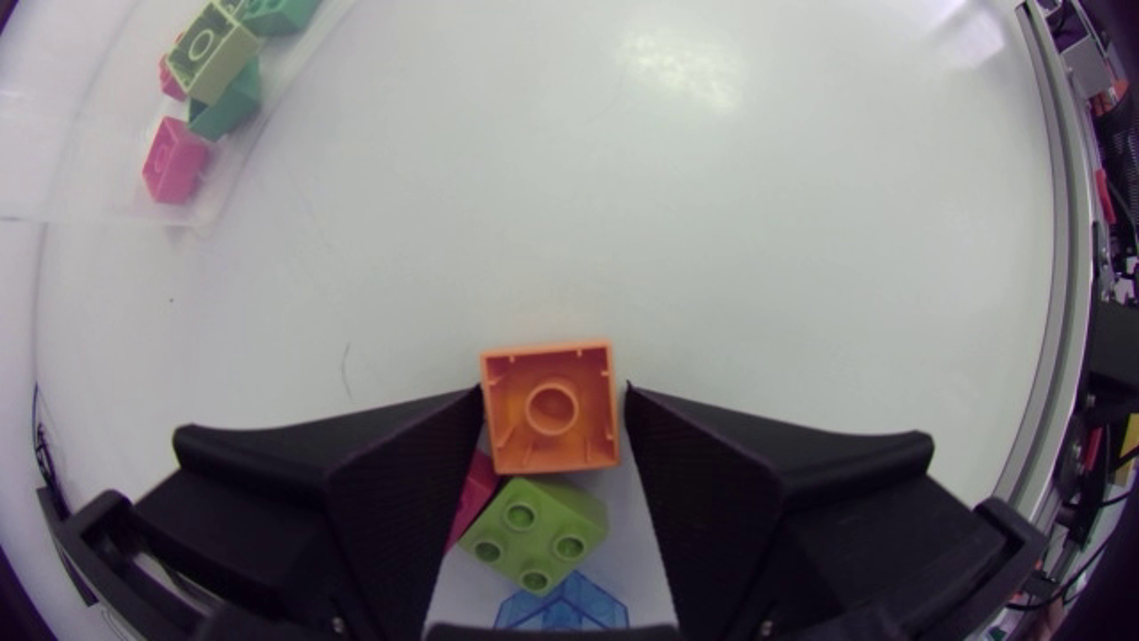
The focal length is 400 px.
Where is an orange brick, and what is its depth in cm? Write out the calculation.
Position in the image: (547, 381)
Edge pixels: (486, 414), (614, 403)
Size in the image = √((614 − 486)² + (414 − 403)²) = 128 px
Real size ≈ 3.1 cm
Distance = focal length × real size ÷ size in the image = 400 × 3.1 ÷ 128 = 9.7 cm
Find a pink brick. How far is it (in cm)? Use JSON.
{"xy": [481, 483], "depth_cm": 9.9}
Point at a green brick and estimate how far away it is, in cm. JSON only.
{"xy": [540, 527], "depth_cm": 9.4}
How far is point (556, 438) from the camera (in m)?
0.097
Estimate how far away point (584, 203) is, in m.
0.117
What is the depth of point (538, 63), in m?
0.121
